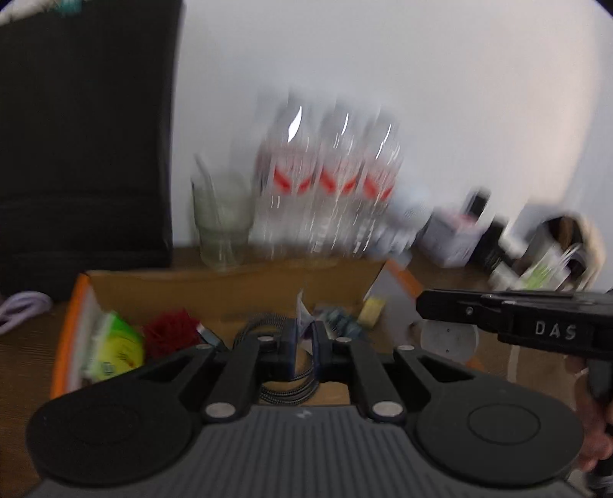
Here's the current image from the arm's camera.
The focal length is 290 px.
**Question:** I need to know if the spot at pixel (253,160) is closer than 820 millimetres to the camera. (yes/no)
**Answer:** yes

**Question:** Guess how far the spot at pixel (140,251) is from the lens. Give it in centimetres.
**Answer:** approx. 25.2 centimetres

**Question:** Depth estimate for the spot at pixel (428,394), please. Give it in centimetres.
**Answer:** approx. 6.3 centimetres

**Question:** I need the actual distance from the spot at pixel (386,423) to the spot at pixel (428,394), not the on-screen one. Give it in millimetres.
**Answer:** approx. 16 millimetres

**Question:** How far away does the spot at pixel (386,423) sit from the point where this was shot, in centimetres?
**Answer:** approx. 5.4 centimetres

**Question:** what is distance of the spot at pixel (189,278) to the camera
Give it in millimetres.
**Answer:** approx. 242 millimetres

